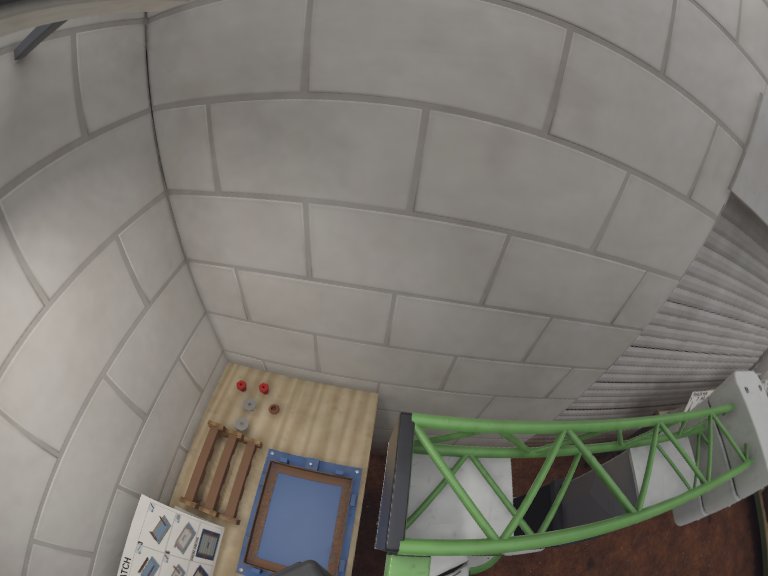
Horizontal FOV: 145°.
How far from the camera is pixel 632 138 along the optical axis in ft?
1.365

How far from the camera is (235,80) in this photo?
44.7 cm

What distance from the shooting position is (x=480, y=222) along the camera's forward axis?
60.8cm

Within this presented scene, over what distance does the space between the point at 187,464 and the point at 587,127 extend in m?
1.428

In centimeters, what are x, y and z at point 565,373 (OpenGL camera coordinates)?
(65.5, -30.9, -93.4)

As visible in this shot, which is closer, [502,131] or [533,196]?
[502,131]

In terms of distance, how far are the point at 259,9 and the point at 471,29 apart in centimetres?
37.7

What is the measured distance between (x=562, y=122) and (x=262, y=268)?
2.538ft

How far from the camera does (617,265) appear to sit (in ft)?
2.028

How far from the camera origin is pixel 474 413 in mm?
1172

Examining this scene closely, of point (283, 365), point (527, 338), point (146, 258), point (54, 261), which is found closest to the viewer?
point (54, 261)

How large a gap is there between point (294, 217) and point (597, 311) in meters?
0.851

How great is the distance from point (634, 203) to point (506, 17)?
478 millimetres

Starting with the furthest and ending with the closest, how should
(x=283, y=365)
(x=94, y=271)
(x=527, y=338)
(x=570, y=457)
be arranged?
(x=570, y=457) → (x=283, y=365) → (x=527, y=338) → (x=94, y=271)

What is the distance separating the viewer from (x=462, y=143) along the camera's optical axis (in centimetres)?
50.3

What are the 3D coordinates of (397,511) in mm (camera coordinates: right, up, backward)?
(11, -189, -209)

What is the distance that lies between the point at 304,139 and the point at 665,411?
210.0 centimetres

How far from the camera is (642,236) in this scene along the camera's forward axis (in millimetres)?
552

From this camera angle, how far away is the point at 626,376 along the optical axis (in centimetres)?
116.2

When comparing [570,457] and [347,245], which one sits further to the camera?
[570,457]

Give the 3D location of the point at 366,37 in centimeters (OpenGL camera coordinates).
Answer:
(-3.0, 42.3, -39.1)

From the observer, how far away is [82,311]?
1.317 feet

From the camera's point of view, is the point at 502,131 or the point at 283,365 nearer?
the point at 502,131
